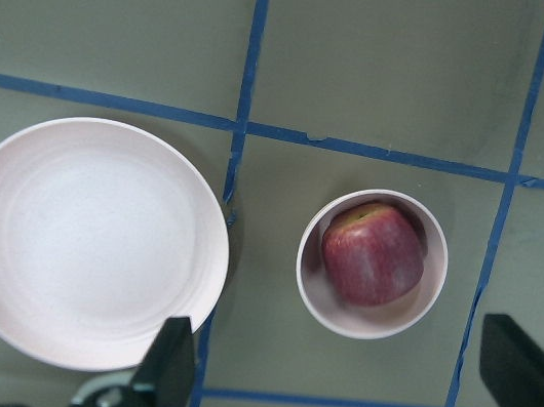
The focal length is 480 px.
Prompt: Is the plate at column 98, row 239 less than 200 mm away from the gripper tips or not?
Response: no

Prompt: Tell me the sideways distance I'd have to cover to line up with the bowl at column 352, row 321. (in mm) Use signs: + is right.
Response: 25

Prompt: Sideways distance, fingertips to the apple, in mm? Count right as positive.
Response: 35

Prompt: Along the gripper's pointing direction, how far is the fingertip plane from the apple, in mm?
Response: 191

